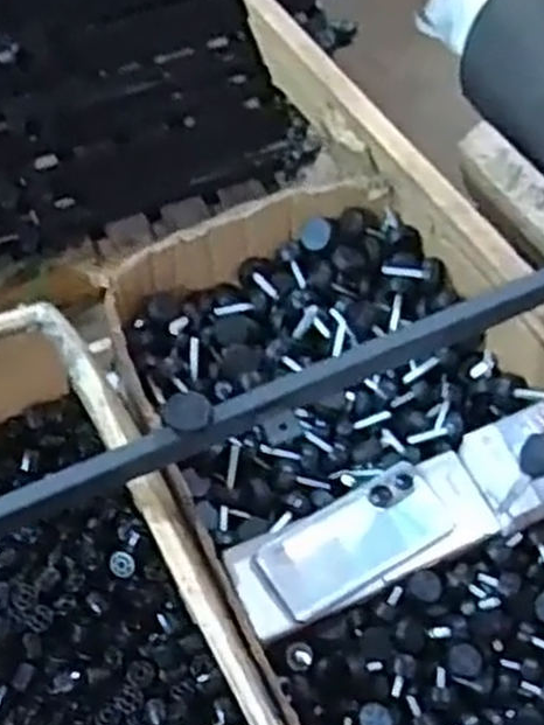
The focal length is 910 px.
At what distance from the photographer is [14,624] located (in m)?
0.717

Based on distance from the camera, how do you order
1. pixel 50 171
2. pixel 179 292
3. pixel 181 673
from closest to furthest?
pixel 181 673 → pixel 179 292 → pixel 50 171

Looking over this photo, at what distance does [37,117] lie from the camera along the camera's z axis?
60.54 inches

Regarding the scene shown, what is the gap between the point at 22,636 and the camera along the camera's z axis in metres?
0.715

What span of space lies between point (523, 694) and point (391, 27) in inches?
73.91

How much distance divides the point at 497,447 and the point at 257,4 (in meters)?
0.487

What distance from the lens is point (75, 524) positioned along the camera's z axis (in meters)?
0.777

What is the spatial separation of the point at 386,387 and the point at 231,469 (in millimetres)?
166

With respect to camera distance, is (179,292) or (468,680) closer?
(468,680)

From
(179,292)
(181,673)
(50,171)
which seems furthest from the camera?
(50,171)

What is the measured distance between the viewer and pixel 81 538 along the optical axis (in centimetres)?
77.0

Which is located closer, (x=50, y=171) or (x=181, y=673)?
(x=181, y=673)

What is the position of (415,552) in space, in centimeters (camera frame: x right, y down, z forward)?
(12.0, 16.0, 74.9)

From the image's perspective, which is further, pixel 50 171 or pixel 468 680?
pixel 50 171

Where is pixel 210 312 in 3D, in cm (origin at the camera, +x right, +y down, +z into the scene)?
(-5.8, -4.3, 89.6)

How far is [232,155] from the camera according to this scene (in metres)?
1.831

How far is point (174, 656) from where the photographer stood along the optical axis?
70.2cm

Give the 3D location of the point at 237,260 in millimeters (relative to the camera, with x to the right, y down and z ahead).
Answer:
(-33, -91, 910)

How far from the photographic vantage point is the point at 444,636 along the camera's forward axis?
2.324ft

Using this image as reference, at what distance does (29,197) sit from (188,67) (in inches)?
14.25

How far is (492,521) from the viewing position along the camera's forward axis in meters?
0.752

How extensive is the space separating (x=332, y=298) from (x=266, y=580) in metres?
0.280

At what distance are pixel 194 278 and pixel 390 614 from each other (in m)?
0.370
